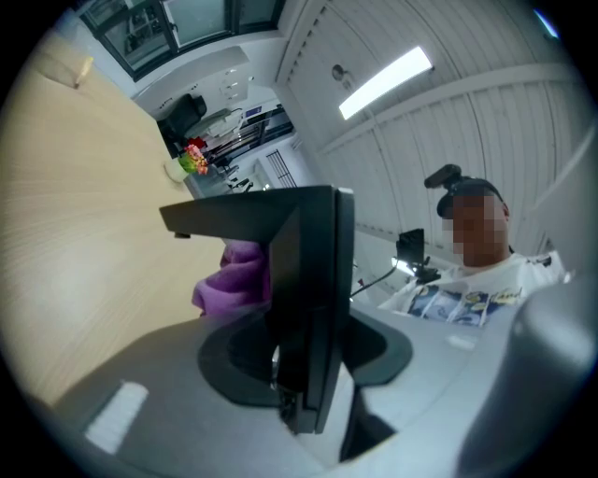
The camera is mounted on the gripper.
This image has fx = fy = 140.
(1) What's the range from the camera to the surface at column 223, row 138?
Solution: 104.8in
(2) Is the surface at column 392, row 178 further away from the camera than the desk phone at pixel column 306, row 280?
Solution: yes
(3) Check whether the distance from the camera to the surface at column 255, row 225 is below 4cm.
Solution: no
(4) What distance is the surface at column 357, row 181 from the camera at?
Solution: 92.2in
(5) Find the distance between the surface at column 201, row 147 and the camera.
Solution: 98.4in
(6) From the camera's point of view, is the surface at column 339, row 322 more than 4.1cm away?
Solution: yes
